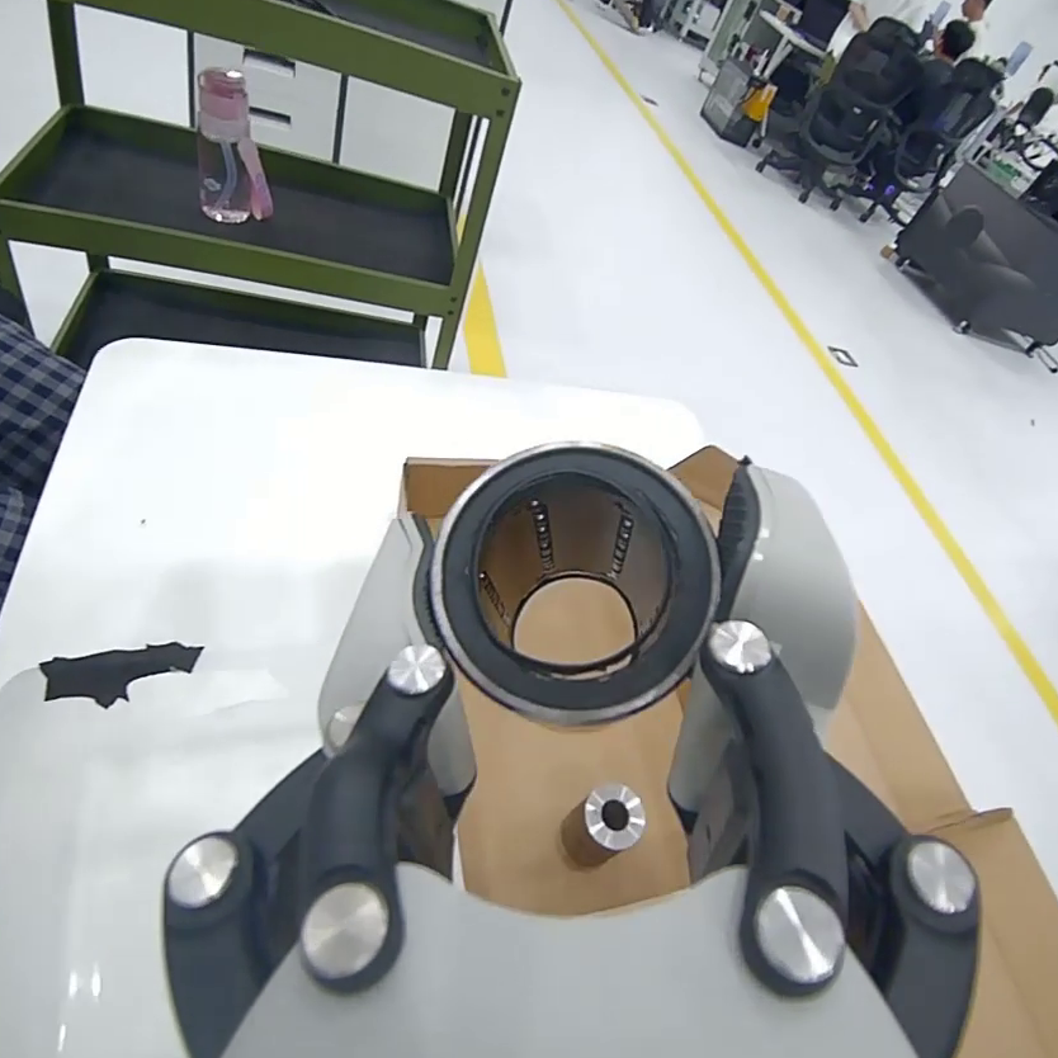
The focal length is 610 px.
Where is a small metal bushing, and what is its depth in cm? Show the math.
Pixel: (605, 825)
Edges: (587, 796), (617, 854)
Apparent size = sqrt((617 - 587)^2 + (854 - 796)^2) = 65 px
Actual size: about 3.6 cm
Distance = focal length * actual size / apparent size = 610 * 3.6 / 65 = 33.8 cm
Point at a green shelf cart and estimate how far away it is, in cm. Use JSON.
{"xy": [104, 183], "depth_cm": 87.1}
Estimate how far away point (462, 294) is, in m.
0.972
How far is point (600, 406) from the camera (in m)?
0.666
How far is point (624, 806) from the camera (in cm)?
36.3
